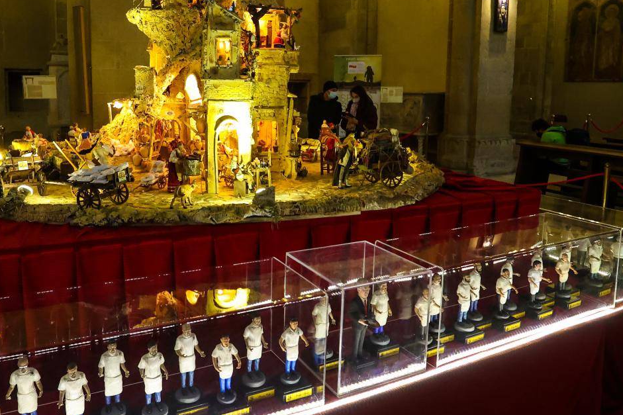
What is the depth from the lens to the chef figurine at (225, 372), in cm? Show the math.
Edge pixels: (222, 336), (233, 402)
Actual span parallel to the image plane ~ 34.9 cm
Apparent span = sqrt((233 - 222)**2 + (402 - 336)**2) = 67 px
Focal length ~ 490 px
Depth = focal length * actual span / apparent span = 490 * 34.9 / 67 = 255.2 cm
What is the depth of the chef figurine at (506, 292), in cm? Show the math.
Edge pixels: (505, 263), (507, 315)
Actual span parallel to the image plane ~ 37.5 cm
Apparent span = sqrt((507 - 505)**2 + (315 - 263)**2) = 52 px
Depth = focal length * actual span / apparent span = 490 * 37.5 / 52 = 353.4 cm
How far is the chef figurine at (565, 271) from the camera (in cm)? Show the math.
Edge pixels: (563, 249), (567, 291)
Actual span parallel to the image plane ~ 32.3 cm
Apparent span = sqrt((567 - 563)**2 + (291 - 249)**2) = 42 px
Depth = focal length * actual span / apparent span = 490 * 32.3 / 42 = 376.8 cm
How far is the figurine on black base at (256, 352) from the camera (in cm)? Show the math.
Edge pixels: (255, 316), (257, 387)
Actual span parallel to the image plane ~ 38.4 cm
Apparent span = sqrt((257 - 255)**2 + (387 - 316)**2) = 71 px
Depth = focal length * actual span / apparent span = 490 * 38.4 / 71 = 265.0 cm
